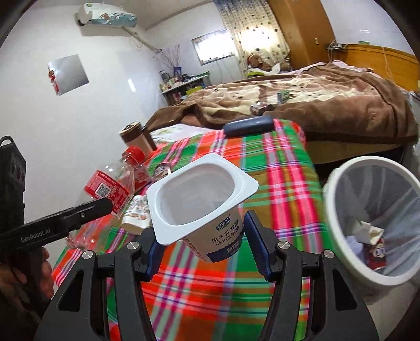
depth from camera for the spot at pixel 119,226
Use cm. About 30.1 centimeters
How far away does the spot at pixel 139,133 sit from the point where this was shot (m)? About 0.495 meters
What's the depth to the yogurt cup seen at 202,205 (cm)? About 11.9 centimeters
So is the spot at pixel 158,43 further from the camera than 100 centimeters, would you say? Yep
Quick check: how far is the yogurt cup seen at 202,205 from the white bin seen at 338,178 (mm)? About 226 millimeters
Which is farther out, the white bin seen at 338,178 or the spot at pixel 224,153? The spot at pixel 224,153
